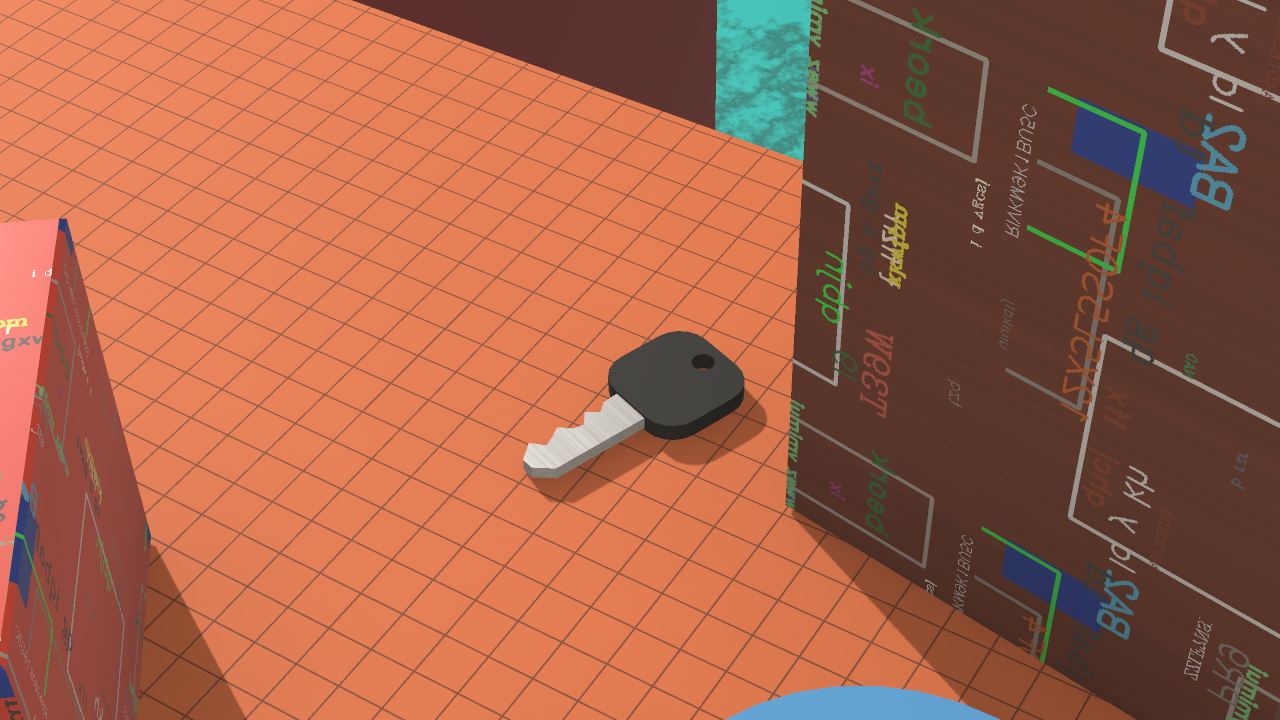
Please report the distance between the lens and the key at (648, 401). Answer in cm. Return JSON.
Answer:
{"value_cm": 34.5}
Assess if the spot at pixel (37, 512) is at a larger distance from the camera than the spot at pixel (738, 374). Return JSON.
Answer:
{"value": false}
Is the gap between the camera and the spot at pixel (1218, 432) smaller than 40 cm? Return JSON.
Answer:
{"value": true}
